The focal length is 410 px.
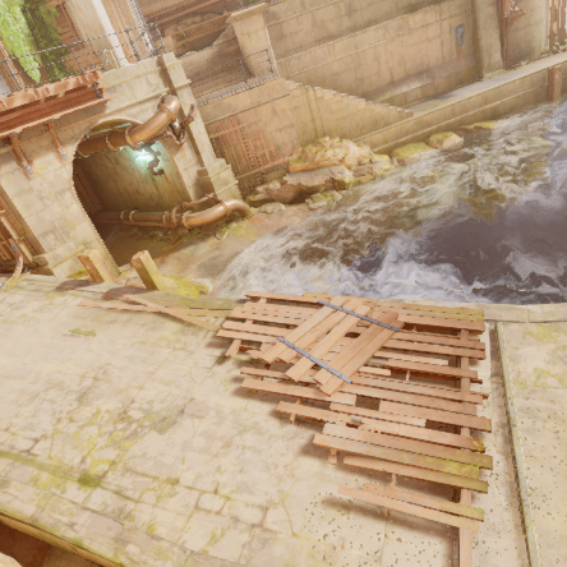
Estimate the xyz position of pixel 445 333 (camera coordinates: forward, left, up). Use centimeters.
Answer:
(815, -322, -103)

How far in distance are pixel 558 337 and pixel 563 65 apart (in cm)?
1823

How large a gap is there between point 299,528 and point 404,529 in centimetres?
138

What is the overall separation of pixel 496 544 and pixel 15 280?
13.4 meters

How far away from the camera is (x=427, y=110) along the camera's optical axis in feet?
63.5

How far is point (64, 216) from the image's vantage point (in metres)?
13.1

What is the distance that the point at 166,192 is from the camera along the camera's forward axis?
57.5ft

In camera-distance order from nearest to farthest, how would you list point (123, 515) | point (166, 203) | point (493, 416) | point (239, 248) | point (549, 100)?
1. point (123, 515)
2. point (493, 416)
3. point (239, 248)
4. point (166, 203)
5. point (549, 100)

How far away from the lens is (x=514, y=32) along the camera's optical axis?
69.0ft

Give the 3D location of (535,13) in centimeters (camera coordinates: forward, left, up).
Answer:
(2099, -1236, 1317)

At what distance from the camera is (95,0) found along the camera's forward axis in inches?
817

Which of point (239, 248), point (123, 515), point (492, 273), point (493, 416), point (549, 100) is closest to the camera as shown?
point (123, 515)

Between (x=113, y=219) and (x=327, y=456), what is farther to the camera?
(x=113, y=219)

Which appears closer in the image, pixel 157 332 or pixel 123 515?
pixel 123 515

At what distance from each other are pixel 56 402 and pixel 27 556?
8.73 feet

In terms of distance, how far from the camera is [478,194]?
47.6ft

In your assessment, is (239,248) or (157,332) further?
(239,248)

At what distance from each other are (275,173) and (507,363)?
13439mm

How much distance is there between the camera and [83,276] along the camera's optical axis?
12.7m

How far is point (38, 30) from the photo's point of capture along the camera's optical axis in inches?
829

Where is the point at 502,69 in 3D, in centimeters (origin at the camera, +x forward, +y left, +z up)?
(2123, -1094, 1063)

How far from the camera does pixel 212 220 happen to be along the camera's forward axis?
16.3m

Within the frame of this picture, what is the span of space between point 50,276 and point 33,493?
7656mm
